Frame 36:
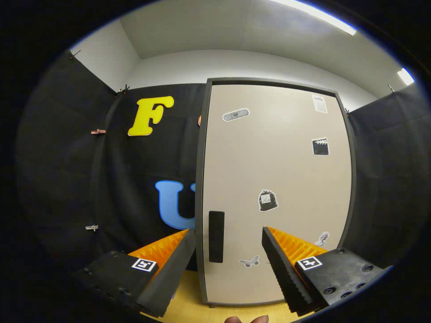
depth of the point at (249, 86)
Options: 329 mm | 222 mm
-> 329 mm
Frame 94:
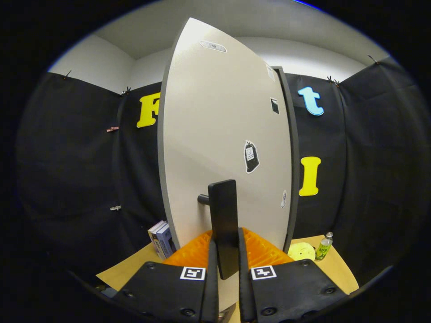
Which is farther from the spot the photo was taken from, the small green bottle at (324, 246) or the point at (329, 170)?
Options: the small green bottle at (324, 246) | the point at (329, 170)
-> the point at (329, 170)
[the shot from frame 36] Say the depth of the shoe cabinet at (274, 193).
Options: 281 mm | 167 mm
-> 281 mm
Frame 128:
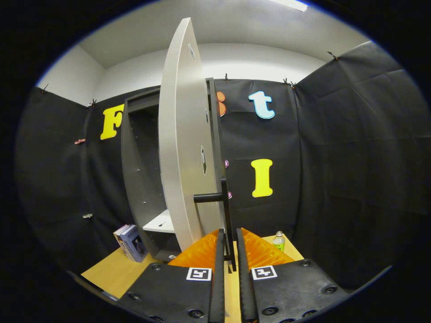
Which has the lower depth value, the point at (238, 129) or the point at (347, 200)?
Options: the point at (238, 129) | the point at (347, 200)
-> the point at (347, 200)
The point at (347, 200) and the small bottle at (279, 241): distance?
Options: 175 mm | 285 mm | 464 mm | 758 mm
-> 464 mm
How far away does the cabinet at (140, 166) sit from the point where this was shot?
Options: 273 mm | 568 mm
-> 568 mm
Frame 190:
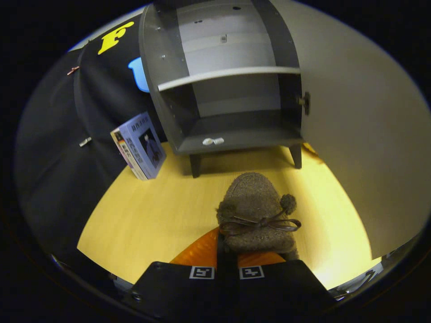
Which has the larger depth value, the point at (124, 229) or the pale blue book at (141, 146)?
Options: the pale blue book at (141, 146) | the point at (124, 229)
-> the pale blue book at (141, 146)
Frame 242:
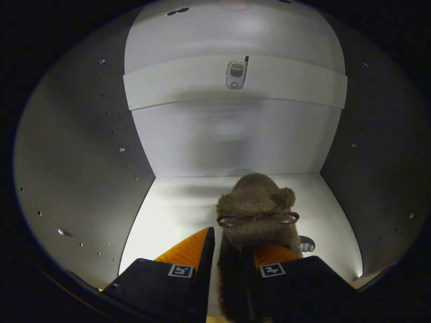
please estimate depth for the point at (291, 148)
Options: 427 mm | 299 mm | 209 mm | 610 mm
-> 209 mm
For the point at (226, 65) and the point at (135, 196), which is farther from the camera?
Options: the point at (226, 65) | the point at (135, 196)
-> the point at (135, 196)
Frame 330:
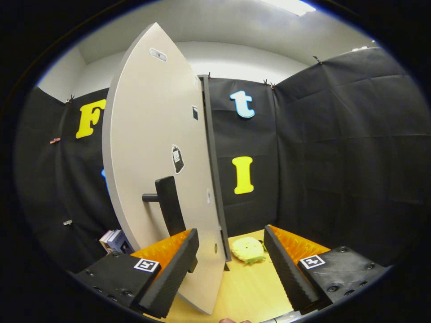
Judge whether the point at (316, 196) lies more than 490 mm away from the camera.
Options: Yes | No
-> Yes
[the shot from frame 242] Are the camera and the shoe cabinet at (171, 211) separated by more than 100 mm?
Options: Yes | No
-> Yes
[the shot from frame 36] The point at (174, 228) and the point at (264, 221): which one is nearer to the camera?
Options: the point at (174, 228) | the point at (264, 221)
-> the point at (264, 221)
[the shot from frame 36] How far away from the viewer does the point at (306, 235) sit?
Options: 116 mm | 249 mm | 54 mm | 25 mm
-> 249 mm
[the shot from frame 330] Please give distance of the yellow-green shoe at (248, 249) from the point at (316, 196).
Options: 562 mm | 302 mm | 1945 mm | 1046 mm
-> 562 mm
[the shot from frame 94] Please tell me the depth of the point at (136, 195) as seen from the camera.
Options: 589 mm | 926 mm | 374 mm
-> 926 mm
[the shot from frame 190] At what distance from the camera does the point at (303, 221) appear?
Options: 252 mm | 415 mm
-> 252 mm
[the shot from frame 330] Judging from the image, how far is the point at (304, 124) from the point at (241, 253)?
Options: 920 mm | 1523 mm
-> 920 mm
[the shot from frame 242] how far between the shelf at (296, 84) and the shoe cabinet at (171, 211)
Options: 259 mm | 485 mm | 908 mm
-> 259 mm
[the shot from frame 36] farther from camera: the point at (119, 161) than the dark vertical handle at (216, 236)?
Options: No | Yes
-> Yes
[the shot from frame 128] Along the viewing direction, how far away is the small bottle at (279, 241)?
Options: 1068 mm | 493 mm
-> 493 mm
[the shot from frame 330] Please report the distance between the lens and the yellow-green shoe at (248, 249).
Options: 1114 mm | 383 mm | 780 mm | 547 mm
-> 547 mm
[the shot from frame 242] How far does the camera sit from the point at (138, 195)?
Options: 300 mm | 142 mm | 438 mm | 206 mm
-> 206 mm
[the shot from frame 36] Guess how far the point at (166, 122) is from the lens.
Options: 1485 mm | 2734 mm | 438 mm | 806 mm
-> 806 mm
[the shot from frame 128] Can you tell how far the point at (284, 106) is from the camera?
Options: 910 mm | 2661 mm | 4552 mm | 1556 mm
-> 910 mm
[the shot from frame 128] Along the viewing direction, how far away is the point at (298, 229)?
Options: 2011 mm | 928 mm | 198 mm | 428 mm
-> 928 mm
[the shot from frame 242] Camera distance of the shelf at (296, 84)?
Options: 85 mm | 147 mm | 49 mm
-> 147 mm
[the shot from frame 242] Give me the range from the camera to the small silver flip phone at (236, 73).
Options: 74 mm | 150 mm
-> 150 mm
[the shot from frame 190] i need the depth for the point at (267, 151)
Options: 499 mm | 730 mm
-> 499 mm
